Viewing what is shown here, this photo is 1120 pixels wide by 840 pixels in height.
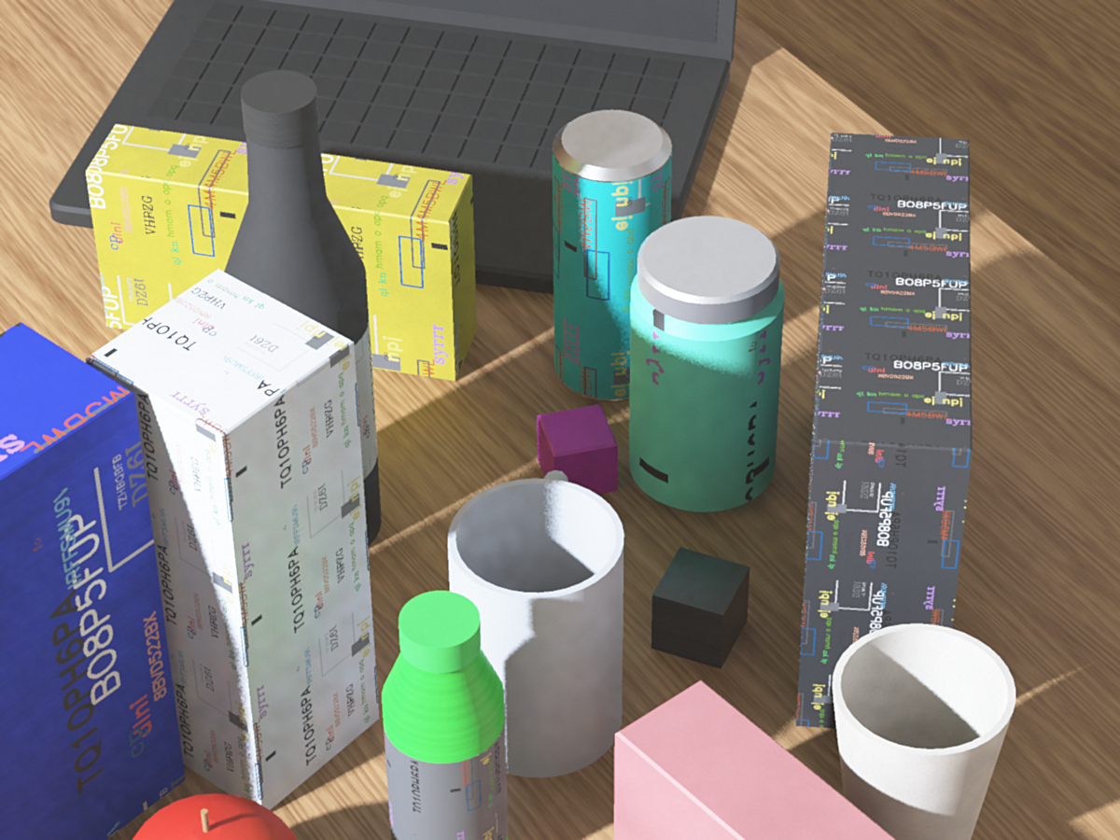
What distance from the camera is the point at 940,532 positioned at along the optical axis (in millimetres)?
1135

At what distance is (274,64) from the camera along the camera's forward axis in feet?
5.13

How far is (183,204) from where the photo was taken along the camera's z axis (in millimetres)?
1354

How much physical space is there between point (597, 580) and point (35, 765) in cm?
22.5

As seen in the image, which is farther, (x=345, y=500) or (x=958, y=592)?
(x=958, y=592)

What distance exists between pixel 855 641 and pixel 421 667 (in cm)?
19.8

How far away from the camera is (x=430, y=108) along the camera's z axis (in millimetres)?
1532

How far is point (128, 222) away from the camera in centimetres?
137.0

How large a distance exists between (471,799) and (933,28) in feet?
5.83

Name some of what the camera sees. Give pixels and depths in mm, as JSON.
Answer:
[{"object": "mug", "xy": [548, 632], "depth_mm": 1139}, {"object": "bottle", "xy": [444, 726], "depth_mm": 1084}]

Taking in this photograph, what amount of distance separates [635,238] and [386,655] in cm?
21.9

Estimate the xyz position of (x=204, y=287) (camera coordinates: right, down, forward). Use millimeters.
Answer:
(-134, -50, 1110)

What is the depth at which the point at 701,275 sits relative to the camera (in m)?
1.24

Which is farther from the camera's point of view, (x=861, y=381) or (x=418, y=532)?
(x=418, y=532)

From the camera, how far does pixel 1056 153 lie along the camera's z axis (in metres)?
2.61

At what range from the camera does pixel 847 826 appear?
1.08 meters

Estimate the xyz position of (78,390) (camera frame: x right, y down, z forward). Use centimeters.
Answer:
(-17.4, -1.1, 105.9)

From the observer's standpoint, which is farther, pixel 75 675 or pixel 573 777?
pixel 573 777
